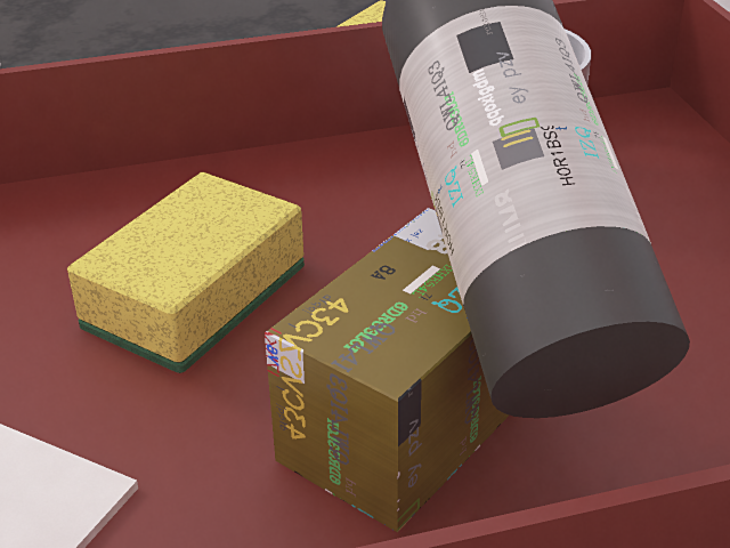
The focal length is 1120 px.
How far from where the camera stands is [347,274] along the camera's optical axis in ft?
1.580

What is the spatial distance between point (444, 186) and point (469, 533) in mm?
141

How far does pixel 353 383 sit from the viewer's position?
431mm

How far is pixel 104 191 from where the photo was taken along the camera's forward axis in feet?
2.222

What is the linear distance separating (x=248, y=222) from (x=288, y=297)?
0.046 m

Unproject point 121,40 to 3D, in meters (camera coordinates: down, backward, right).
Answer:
(-0.177, -0.854, -0.185)

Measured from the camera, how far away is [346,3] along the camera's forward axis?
35.59 inches

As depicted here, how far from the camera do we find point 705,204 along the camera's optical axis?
657 millimetres

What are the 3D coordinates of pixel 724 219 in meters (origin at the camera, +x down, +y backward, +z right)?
(-0.031, -0.645, 0.207)

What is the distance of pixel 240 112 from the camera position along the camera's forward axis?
70.0 cm

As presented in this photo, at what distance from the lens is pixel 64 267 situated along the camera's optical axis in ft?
2.018

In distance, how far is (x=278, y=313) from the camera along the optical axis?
581 mm

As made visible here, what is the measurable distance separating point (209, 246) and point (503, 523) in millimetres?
245

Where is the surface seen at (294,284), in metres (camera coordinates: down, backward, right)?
(0.006, -0.600, -0.037)

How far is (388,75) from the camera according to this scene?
71.3 centimetres

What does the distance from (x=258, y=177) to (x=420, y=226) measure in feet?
0.665

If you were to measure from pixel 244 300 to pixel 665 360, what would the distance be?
0.229 m

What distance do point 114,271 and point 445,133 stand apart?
191mm
